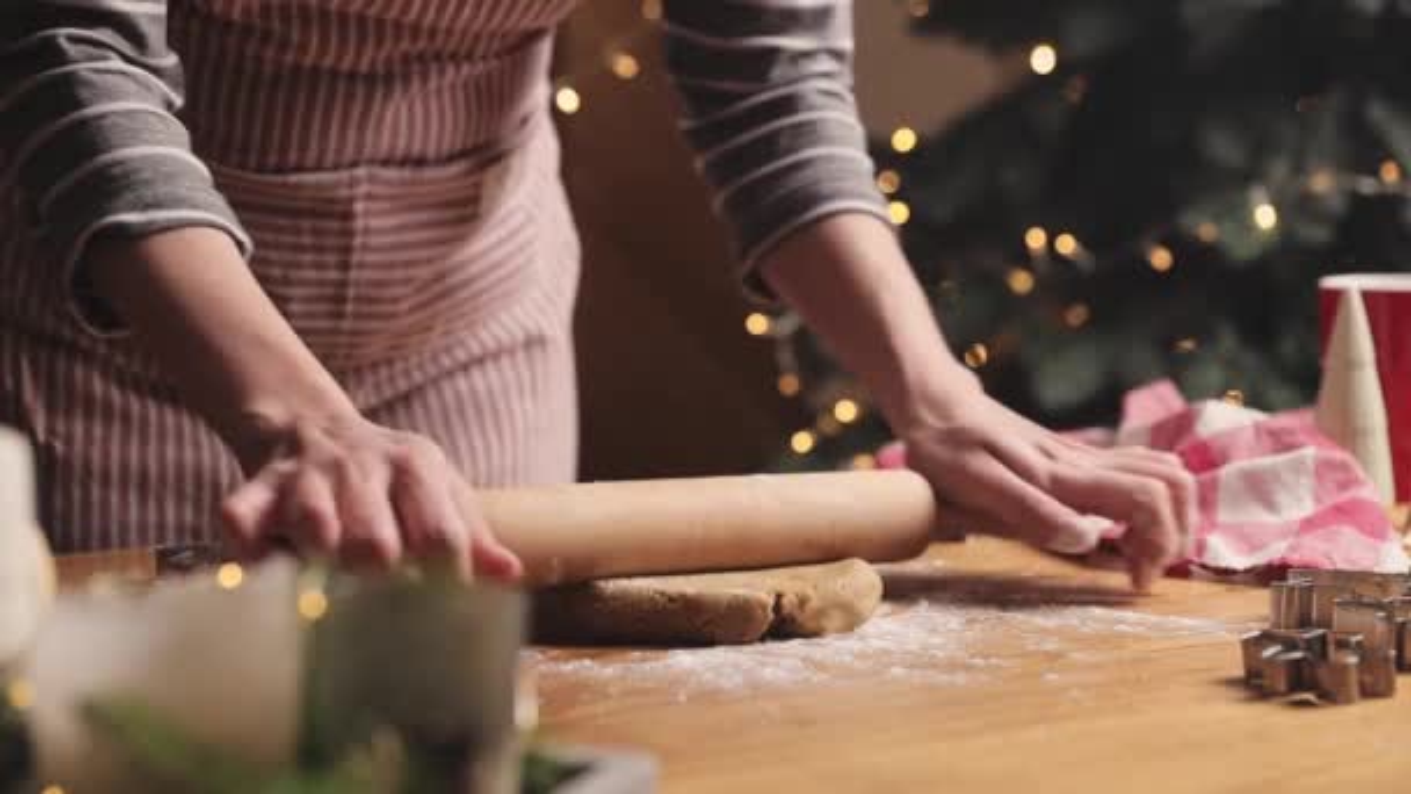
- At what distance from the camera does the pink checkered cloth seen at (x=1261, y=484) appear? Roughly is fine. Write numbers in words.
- One hundred seventy-four centimetres.
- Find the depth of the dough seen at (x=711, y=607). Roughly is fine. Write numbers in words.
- One hundred forty-seven centimetres.
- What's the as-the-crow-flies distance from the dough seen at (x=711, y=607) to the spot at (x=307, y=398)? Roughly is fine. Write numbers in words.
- Twenty-two centimetres.
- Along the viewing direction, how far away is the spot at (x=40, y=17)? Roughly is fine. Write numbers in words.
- One hundred fifty-six centimetres.
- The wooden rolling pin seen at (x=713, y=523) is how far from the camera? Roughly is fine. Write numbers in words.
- One hundred fifty-two centimetres.
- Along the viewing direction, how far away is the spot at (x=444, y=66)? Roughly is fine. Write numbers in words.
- One hundred eighty-four centimetres.
